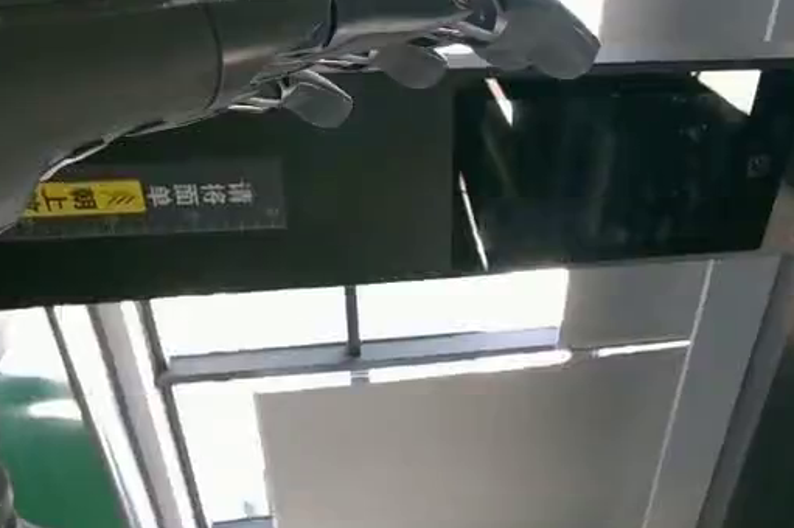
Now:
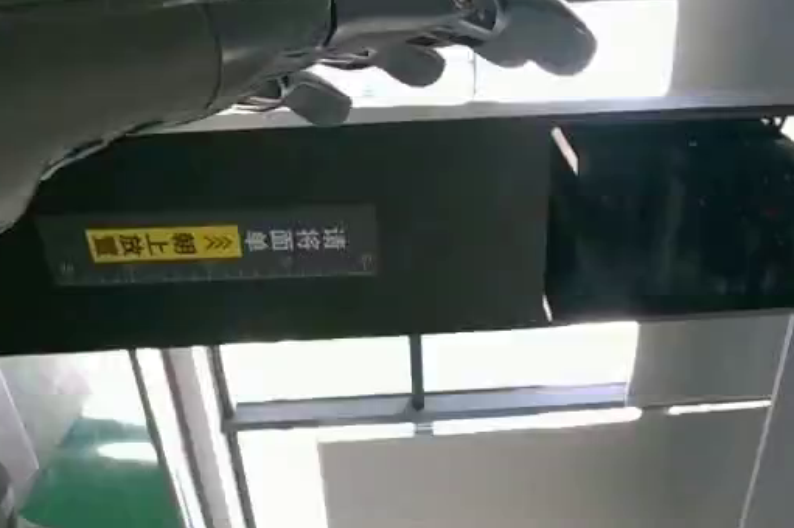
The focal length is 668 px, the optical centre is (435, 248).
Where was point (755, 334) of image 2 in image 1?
[678, 278]
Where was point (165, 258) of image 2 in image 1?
[65, 214]
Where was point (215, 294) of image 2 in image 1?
[120, 250]
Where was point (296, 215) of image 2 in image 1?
[195, 168]
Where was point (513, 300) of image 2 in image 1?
[425, 251]
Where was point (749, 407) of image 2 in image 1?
[671, 347]
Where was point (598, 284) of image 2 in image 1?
[506, 236]
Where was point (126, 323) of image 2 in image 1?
[28, 281]
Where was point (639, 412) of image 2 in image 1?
[569, 355]
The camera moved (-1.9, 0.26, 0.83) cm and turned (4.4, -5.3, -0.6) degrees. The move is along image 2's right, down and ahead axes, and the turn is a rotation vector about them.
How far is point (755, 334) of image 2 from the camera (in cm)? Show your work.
In image 1: (678, 278)
Lens distortion: small
With the camera's turn undone = (678, 278) rotated by (-4.4, 5.3, 0.6) degrees = (752, 335)
Parallax in x = 752 - 755 = -3 px, too small to triangulate
Estimated depth ≈ 254.2 cm
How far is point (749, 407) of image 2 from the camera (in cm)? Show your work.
In image 1: (671, 347)
Lens distortion: small
With the camera's turn undone = (671, 347) rotated by (-4.4, 5.3, 0.6) degrees = (746, 408)
Parallax in x = 746 - 749 = -3 px, too small to triangulate
Estimated depth ≈ 267.3 cm
